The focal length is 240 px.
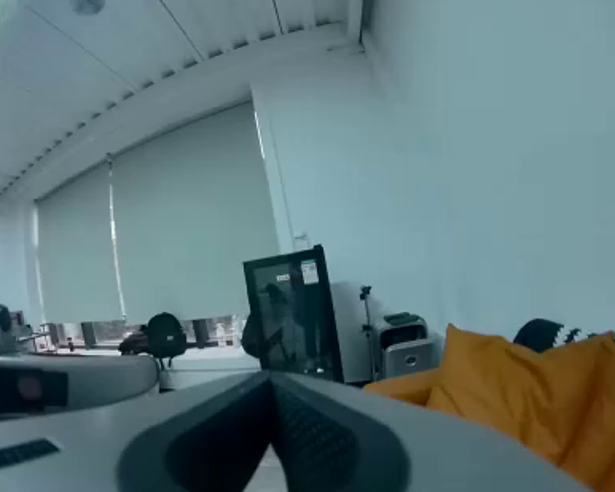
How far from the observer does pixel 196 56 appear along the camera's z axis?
1.745 metres

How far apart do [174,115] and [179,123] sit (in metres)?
0.092

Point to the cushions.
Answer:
[607,411]

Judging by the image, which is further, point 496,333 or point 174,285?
point 174,285

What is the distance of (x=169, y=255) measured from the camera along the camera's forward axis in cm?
193.8

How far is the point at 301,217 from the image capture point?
1.742m

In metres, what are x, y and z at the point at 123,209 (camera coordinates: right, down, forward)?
(-1.844, -0.397, 2.020)

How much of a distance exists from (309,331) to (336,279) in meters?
0.642

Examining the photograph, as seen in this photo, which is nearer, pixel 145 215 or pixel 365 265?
pixel 365 265

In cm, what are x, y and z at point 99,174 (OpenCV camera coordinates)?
(-229.7, -84.9, 208.1)

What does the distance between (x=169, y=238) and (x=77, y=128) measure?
1.878 m

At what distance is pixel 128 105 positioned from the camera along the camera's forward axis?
1.860 metres

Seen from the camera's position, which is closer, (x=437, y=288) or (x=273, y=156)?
(x=437, y=288)

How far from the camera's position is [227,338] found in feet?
6.272

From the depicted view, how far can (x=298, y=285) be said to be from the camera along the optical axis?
1.091 meters

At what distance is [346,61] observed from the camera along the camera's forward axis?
183.1 cm

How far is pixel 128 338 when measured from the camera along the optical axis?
1832 millimetres

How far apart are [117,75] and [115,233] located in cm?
155.1
